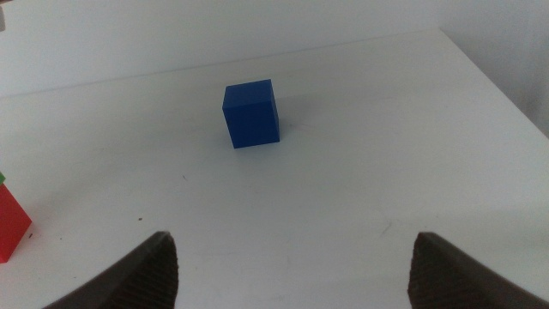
Looking down the gripper's axis, how far ahead of the tips is the red cube located at (x=15, y=221)?
roughly 211 millimetres
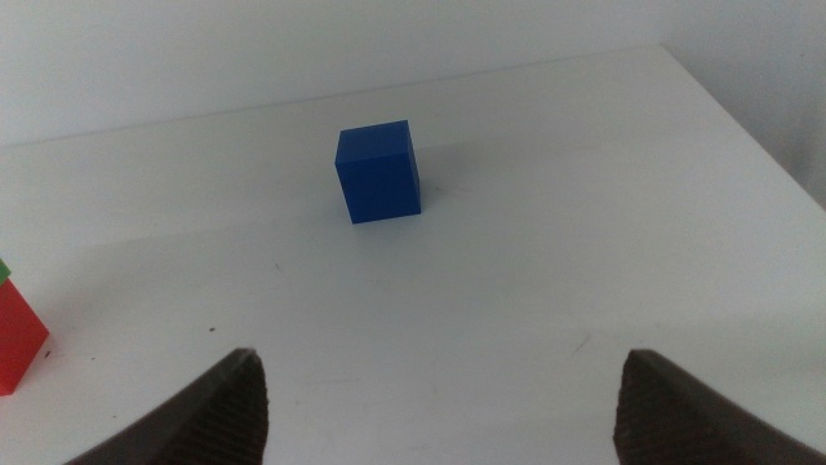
Looking down the gripper's axis, how far ahead of the tips is the blue cube located at (x=377, y=169)?
roughly 287 millimetres
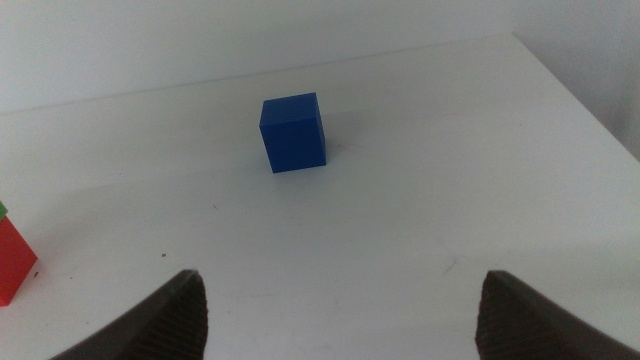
Looking down the gripper's axis, how far ahead of the tips is the red cube located at (x=18, y=258)?
roughly 211 millimetres
